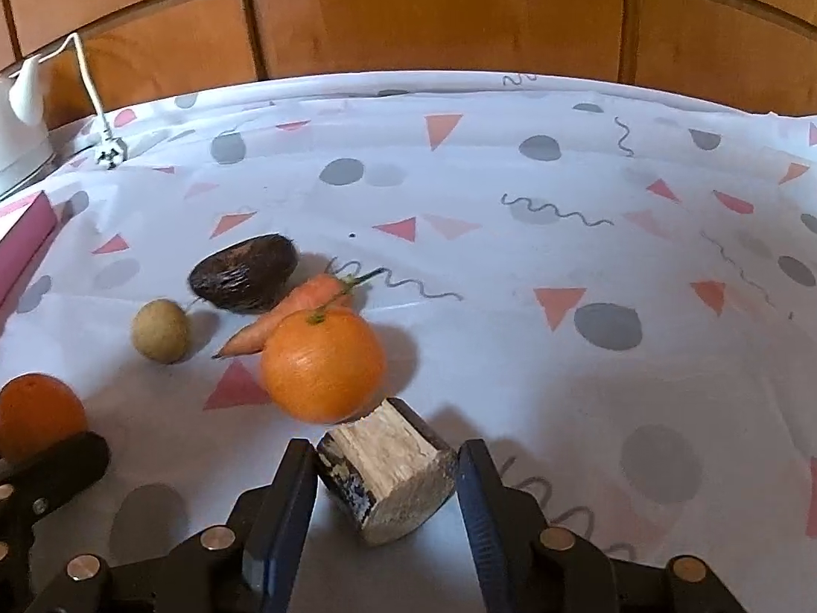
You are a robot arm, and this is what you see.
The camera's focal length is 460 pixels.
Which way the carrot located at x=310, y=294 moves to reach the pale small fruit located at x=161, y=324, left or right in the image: left.
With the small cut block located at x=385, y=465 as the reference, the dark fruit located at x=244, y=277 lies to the left in the picture.
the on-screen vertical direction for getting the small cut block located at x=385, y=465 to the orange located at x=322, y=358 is up
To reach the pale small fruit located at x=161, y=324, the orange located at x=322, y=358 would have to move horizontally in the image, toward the left.
